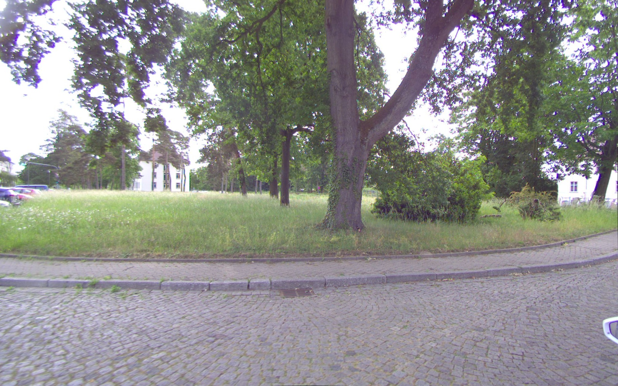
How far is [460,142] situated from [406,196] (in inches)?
1179

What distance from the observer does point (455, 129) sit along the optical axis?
41.7m

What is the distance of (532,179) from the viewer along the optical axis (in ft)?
93.0

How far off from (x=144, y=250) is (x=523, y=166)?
104 feet

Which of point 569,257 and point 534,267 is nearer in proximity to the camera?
point 534,267

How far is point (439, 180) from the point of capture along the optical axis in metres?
11.4

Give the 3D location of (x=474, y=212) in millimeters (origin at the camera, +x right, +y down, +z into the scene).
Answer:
(8461, 871, 16402)

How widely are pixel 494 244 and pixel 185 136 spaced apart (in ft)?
59.7

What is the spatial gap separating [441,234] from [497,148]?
29358mm

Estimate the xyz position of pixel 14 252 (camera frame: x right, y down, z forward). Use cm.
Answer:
(-659, 121, 703)

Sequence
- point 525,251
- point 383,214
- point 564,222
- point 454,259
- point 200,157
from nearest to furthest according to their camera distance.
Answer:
point 454,259, point 525,251, point 564,222, point 383,214, point 200,157

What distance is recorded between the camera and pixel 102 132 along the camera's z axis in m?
6.52

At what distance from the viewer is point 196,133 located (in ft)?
67.5

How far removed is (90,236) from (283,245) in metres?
4.80

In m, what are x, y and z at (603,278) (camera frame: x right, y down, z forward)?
(5.59, 1.52, 6.08)

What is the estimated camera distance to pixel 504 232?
10.2 metres

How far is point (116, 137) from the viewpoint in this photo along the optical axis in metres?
6.68

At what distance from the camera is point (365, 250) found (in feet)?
24.8

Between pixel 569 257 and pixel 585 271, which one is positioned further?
pixel 569 257

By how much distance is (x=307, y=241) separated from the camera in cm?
821

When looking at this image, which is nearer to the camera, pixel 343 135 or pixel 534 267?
pixel 534 267

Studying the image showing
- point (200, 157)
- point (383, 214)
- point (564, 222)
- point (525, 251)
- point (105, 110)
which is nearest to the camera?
point (105, 110)

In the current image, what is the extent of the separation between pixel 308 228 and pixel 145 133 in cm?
558
